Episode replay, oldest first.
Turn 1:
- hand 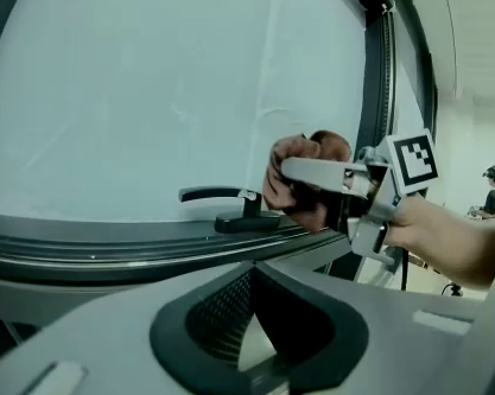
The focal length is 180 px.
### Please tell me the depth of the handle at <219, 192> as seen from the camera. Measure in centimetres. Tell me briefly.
The camera depth at the handle at <219, 192> is 23.9 centimetres.

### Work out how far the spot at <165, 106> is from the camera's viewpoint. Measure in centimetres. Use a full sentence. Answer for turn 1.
The distance from the camera to the spot at <165, 106> is 20.9 centimetres.

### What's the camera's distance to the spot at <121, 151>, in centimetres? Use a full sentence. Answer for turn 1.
The camera sees the spot at <121, 151> at a depth of 19.7 centimetres.

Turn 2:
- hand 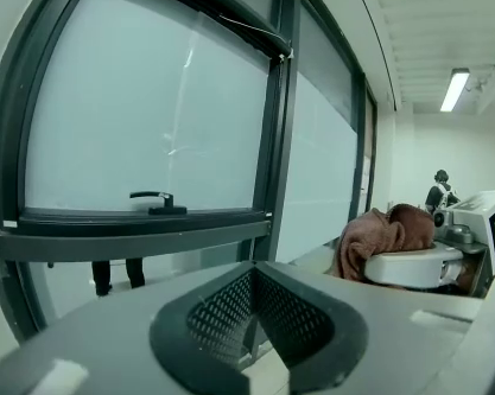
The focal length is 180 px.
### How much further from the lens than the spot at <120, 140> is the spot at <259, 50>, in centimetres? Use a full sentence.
In this image, the spot at <259, 50> is behind the spot at <120, 140> by roughly 25.3 centimetres.

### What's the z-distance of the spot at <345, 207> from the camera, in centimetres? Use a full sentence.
The distance between the lens and the spot at <345, 207> is 185.4 centimetres.

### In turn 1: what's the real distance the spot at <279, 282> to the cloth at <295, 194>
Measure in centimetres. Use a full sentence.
A straight line from the spot at <279, 282> to the cloth at <295, 194> would be 14.8 centimetres long.

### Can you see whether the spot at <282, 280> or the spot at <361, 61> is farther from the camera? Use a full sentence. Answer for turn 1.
Between the spot at <361, 61> and the spot at <282, 280>, the one that lies farther from the camera is the spot at <361, 61>.

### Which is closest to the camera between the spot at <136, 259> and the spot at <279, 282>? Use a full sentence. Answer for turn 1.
The nearer to the camera, of the spot at <136, 259> and the spot at <279, 282>, is the spot at <279, 282>.

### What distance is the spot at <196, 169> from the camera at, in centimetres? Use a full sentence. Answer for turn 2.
The camera is separated from the spot at <196, 169> by 60.4 centimetres.

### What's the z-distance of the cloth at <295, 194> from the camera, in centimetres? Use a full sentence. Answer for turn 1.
Along the camera's viewing axis, the cloth at <295, 194> is 21.9 centimetres out.

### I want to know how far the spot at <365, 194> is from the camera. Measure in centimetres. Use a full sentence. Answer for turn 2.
The range from the camera to the spot at <365, 194> is 230.7 centimetres.

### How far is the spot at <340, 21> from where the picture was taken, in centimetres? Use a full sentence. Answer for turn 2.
The distance from the camera to the spot at <340, 21> is 107.2 centimetres.

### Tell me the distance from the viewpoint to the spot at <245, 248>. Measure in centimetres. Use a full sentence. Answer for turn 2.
The camera is separated from the spot at <245, 248> by 88.7 centimetres.

